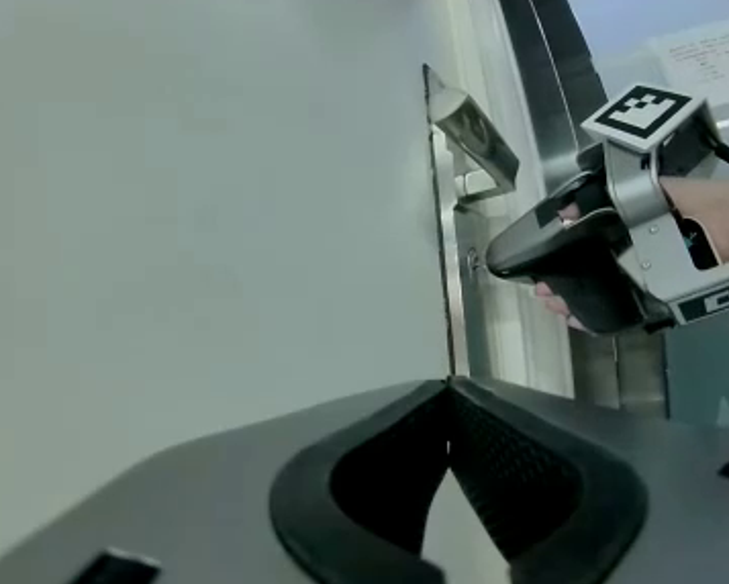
what's the real distance the spot at (697, 248) to the handle seen at (478, 141)
In meters, please. Digits only. Answer: 0.145
Find the depth of the handle seen at (478, 141). In meters, please. Digits only. Answer: 0.161
I wonder if the spot at (438, 342) is further away from the camera than the spot at (250, 350). Answer: Yes.
I need to know: is the spot at (217, 313) over 0.2 m from the camera? Answer: No.
Estimate the distance from the camera to the spot at (427, 391). In meters, please. Digits only. Answer: 0.101
what is distance of the spot at (225, 45) to the camera
In meters, please. Digits only. Answer: 0.112
Could you estimate how far the spot at (195, 62) is from the camera, in meters? Digits only. Answer: 0.103
how far away is the spot at (217, 313) from the spot at (438, 342)
In meters, please. Digits only. Answer: 0.155
